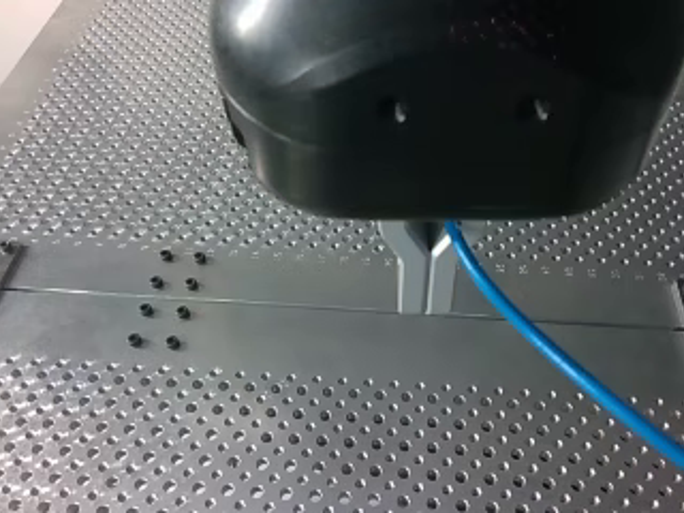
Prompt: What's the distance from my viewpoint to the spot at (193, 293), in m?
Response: 0.559

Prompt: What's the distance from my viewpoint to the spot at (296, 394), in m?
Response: 0.492

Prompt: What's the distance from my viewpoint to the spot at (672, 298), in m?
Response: 0.540

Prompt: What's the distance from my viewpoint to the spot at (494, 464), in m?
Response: 0.450

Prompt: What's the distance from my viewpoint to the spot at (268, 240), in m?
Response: 0.598

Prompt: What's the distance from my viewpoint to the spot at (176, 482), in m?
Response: 0.450

